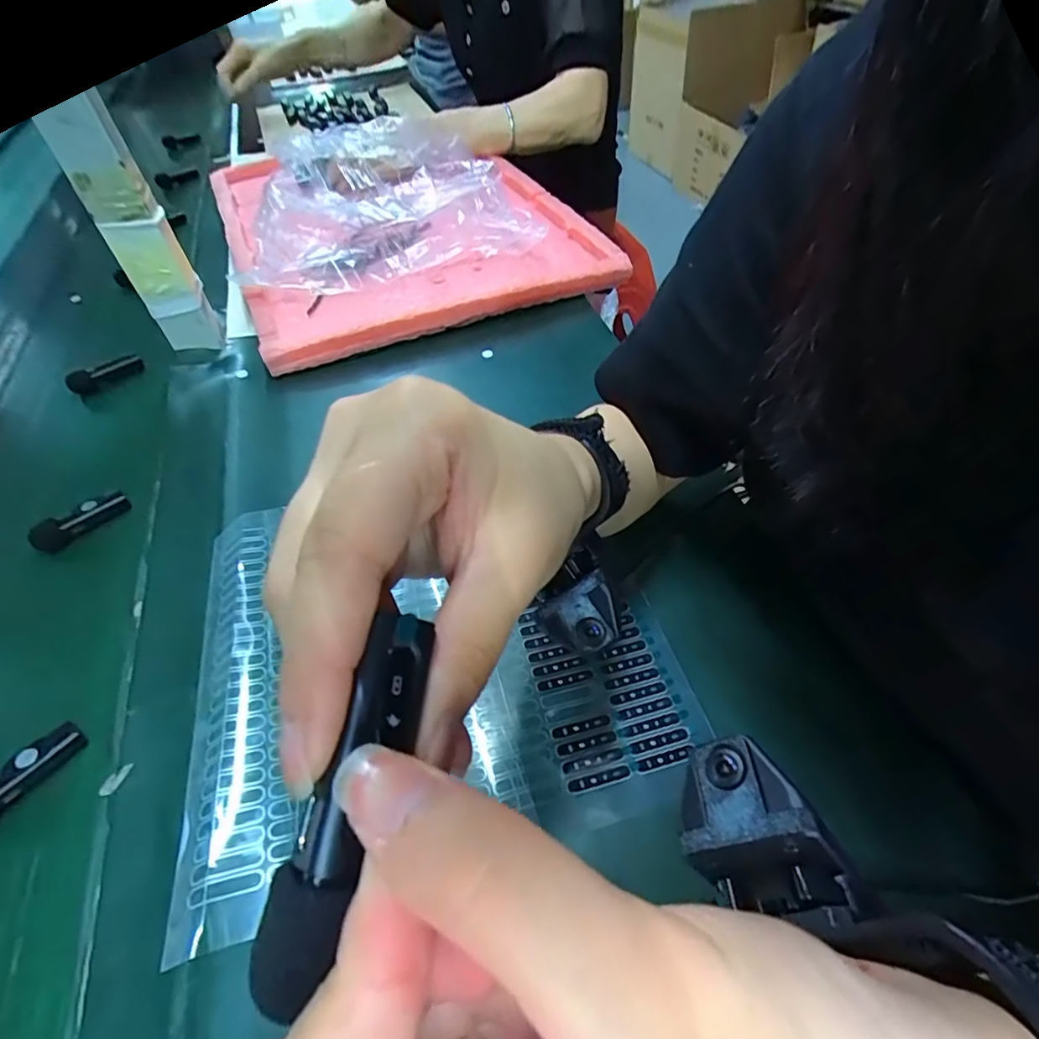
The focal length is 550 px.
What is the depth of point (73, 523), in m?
0.391
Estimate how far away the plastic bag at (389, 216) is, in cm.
61.9
